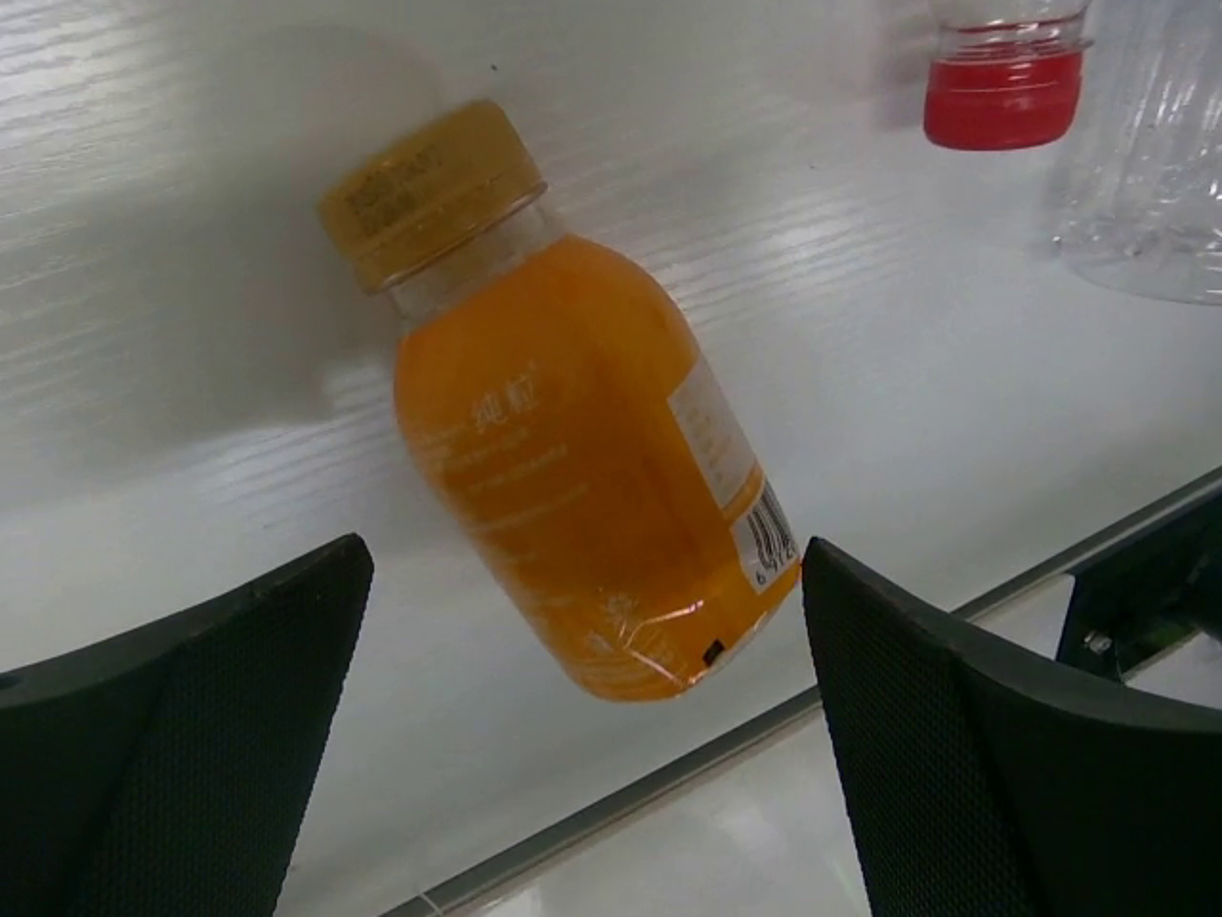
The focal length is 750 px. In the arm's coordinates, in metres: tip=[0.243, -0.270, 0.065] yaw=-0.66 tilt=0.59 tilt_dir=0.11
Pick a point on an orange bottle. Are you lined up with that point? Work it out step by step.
Orange bottle: pixel (566, 419)
Spot straight below the gripper: (580, 549)
Error right in the image: about -0.005 m
Error up in the image: about 0.031 m
Image right, in the arm's axes = (cos(yaw), sin(yaw)) = (cos(-0.66), sin(-0.66)) = (0.790, -0.613)
Image up, in the arm's axes = (-sin(yaw), cos(yaw)) = (0.613, 0.790)
Move = error right * image right + error up * image up = -0.005 * (0.790, -0.613) + 0.031 * (0.613, 0.790) = (0.015, 0.028) m
New position = tip + move = (0.243, -0.270) + (0.015, 0.028) = (0.258, -0.242) m
Length of the move = sqrt(0.015^2 + 0.028^2) = 0.032 m
Lined up (within 0.02 m)? 0.032 >= 0.02, so no
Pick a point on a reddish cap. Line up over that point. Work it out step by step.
Reddish cap: pixel (1012, 104)
Spot straight below the gripper: (580, 549)
Error right in the image: about 0.106 m
Error up in the image: about 0.079 m
Image right, in the arm's axes = (cos(yaw), sin(yaw)) = (cos(-0.66), sin(-0.66)) = (0.790, -0.613)
Image up, in the arm's axes = (-sin(yaw), cos(yaw)) = (0.613, 0.790)
Move = error right * image right + error up * image up = 0.106 * (0.790, -0.613) + 0.079 * (0.613, 0.790) = (0.132, -0.003) m
New position = tip + move = (0.243, -0.270) + (0.132, -0.003) = (0.375, -0.273) m
Length of the move = sqrt(0.132^2 + (-0.003)^2) = 0.132 m
Lined up to begin with (within 0.02 m)? 0.132 >= 0.02, so no
